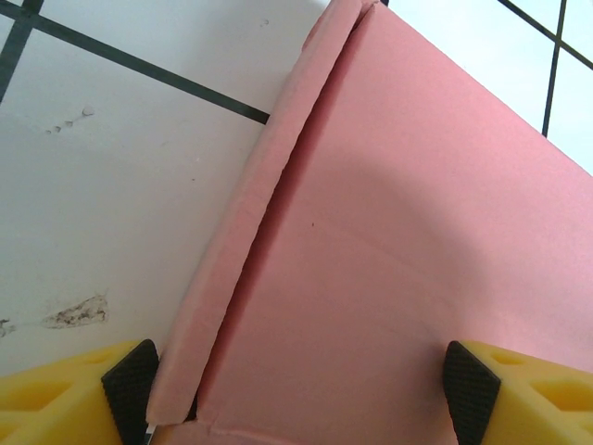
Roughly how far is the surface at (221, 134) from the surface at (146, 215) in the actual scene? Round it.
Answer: 3 cm
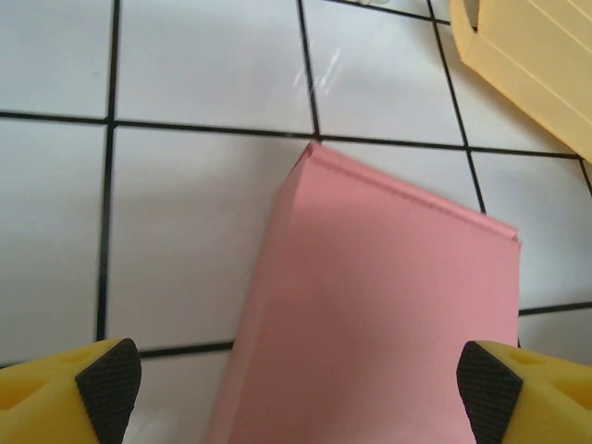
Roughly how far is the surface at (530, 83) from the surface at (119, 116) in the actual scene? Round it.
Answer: 25 cm
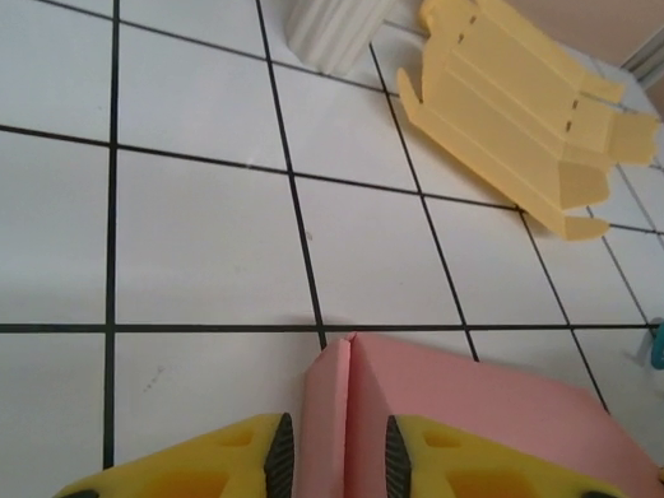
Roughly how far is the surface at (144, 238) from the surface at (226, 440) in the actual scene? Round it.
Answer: 18 cm
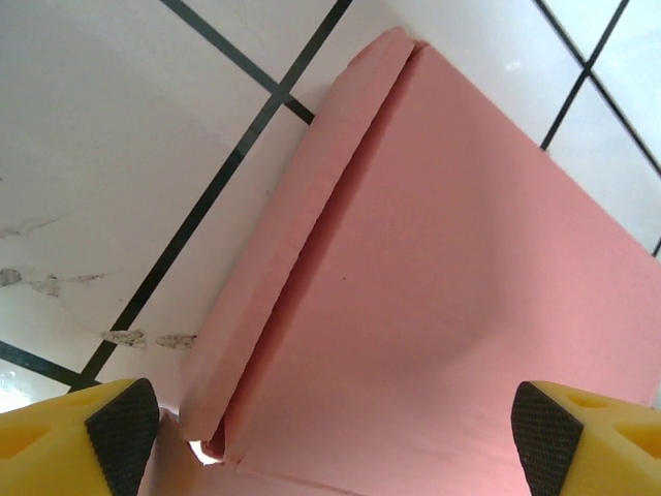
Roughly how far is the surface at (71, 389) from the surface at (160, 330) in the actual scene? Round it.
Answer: 3 cm
